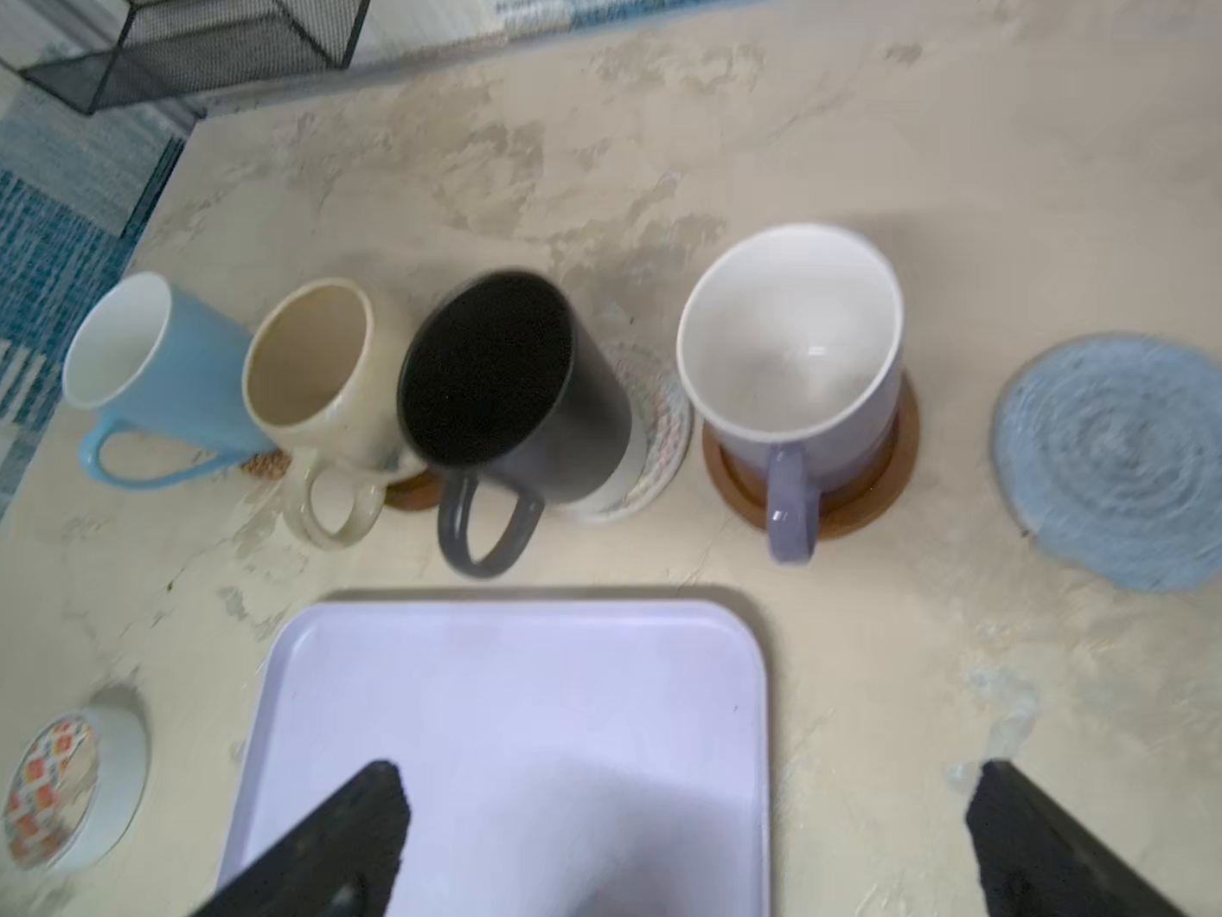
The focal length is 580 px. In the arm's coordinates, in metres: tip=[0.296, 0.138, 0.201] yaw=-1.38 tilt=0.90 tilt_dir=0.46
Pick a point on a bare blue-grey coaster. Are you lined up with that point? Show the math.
Bare blue-grey coaster: pixel (1141, 462)
Spot straight below the gripper: (825, 759)
Gap right in the image ≈ 0.147 m
Gap up in the image ≈ 0.115 m
Image right, in the arm's axes = (cos(yaw), sin(yaw)) = (cos(-1.38), sin(-1.38)) = (0.190, -0.982)
Image up, in the arm's axes = (-sin(yaw), cos(yaw)) = (0.982, 0.190)
Move = gap right × image right + gap up × image up = 0.147 × (0.190, -0.982) + 0.115 × (0.982, 0.190) = (0.141, -0.123) m
New position = tip + move = (0.296, 0.138) + (0.141, -0.123) = (0.437, 0.015) m
Distance to move = √(0.141² + (-0.123)²) = 0.187 m
Lined up (within 0.02 m)? 0.187 ≥ 0.02, so no
